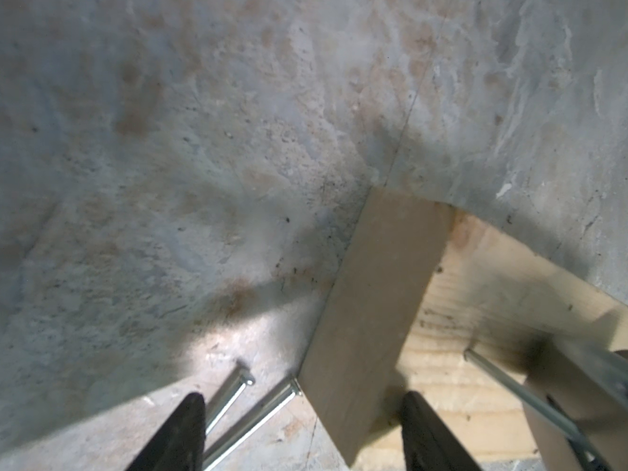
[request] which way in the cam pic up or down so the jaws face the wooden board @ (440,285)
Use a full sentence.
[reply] From the wrist cam's viewpoint, getting the tool on the wooden board means going up.
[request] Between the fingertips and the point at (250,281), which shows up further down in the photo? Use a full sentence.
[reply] The fingertips are further down in the photo.
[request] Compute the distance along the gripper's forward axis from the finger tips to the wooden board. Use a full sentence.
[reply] In the gripper's forward direction, the gap from the tips to the wooden board measures 1.2 cm.
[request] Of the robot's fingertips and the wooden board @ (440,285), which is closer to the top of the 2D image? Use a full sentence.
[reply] The wooden board @ (440,285) is closer to the top edge than the robot's fingertips.
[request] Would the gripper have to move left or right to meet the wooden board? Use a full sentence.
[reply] To bring the tool in line with the wooden board, nudge it right.
